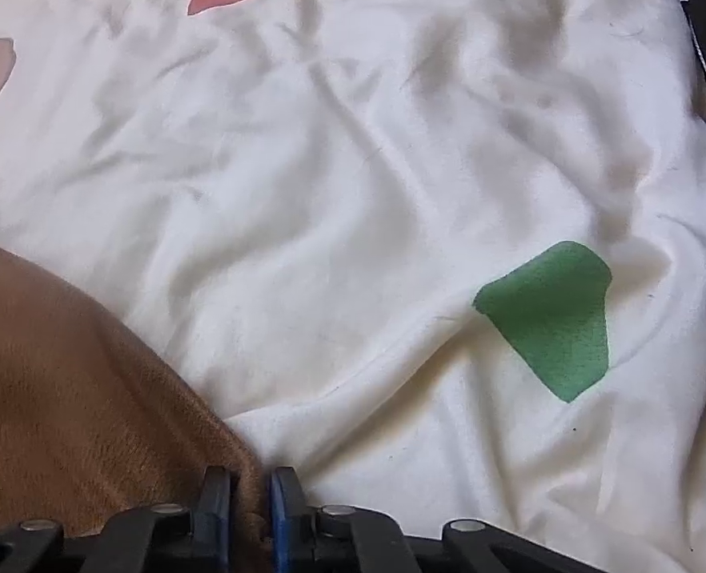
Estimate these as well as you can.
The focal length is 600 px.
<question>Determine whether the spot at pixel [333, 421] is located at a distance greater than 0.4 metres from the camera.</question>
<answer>no</answer>
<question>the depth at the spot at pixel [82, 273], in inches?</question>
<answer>7.5 inches</answer>
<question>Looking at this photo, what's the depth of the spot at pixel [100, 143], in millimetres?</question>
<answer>221 millimetres</answer>
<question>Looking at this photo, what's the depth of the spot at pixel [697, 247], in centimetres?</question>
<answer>17.0 centimetres</answer>
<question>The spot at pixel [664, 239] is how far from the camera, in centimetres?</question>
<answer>17.6 centimetres</answer>
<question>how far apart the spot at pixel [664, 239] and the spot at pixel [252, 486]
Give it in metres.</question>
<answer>0.148 metres</answer>
